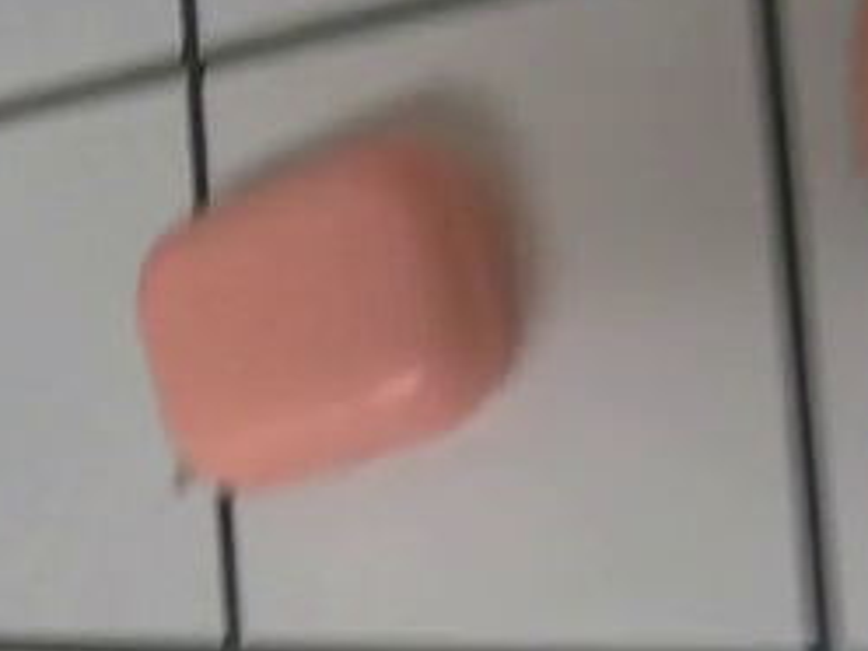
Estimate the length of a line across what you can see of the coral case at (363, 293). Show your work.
Physical span ≈ 6.1 cm
Endpoints: (148, 360), (522, 244)
Apparent span = √((522 - 148)² + (360 - 244)²) = 392 px
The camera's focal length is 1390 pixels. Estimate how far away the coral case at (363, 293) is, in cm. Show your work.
Depth = focal length × physical span / apparent span = 1390 × 6.1 / 392 = 21.6 cm
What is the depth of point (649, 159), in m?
0.194
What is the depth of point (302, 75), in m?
0.224
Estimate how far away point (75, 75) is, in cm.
24.9
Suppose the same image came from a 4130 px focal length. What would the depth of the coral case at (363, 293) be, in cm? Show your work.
Depth = focal length × physical span / apparent span = 4130 × 6.1 / 392 = 64.3 cm
